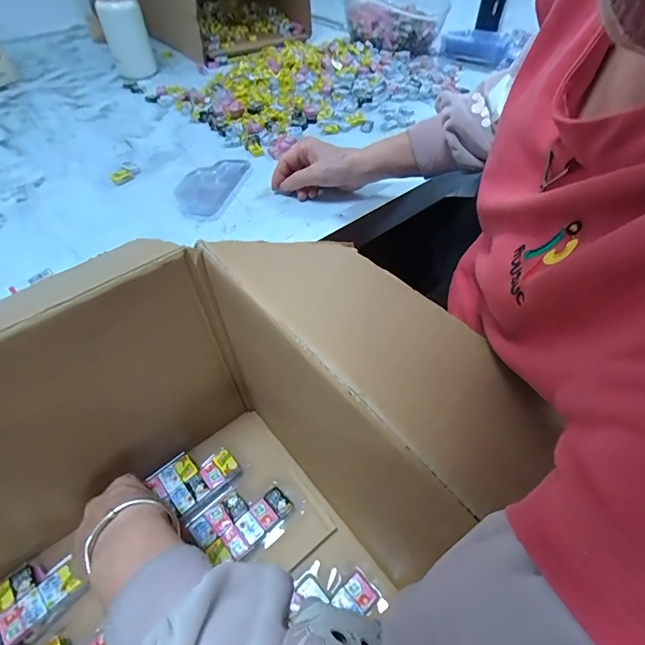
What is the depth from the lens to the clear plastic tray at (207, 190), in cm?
53.8
